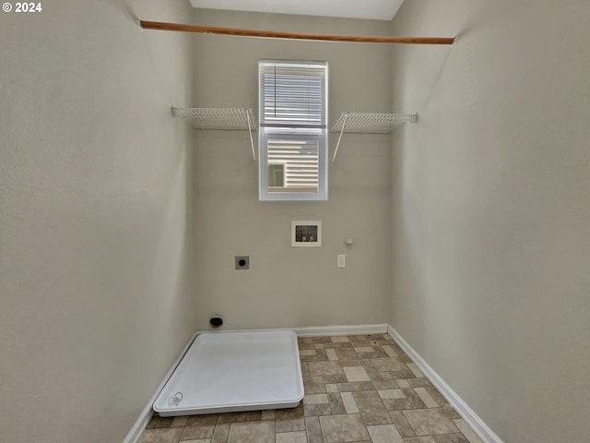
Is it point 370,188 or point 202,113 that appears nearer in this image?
point 202,113

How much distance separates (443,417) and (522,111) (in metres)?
1.58

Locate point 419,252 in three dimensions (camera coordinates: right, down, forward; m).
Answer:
(0.92, 0.23, 1.88)

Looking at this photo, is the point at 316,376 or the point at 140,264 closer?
the point at 140,264

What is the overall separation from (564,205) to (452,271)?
27.5 inches

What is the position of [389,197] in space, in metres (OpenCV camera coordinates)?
(0.87, -0.22, 2.36)

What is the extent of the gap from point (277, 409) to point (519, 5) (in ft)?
7.52

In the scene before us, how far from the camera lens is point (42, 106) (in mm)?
768

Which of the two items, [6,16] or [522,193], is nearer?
[6,16]

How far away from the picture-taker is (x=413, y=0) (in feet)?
6.39

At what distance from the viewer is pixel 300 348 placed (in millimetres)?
2133

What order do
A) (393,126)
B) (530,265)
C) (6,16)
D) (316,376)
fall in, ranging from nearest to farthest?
(6,16)
(530,265)
(316,376)
(393,126)

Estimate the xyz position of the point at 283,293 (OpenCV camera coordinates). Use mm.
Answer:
(-105, 649, 2318)

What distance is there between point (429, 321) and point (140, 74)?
90.0 inches

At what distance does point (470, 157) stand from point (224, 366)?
2.10 m

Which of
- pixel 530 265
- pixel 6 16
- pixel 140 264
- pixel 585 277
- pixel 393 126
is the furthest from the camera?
pixel 393 126

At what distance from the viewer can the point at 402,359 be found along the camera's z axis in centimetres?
196

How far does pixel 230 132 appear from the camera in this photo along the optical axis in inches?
87.5

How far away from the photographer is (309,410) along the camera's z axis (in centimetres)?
148

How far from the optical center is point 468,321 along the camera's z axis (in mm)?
1374

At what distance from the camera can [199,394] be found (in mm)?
1594

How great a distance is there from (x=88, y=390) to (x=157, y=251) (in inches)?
28.5

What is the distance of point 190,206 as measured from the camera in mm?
2143
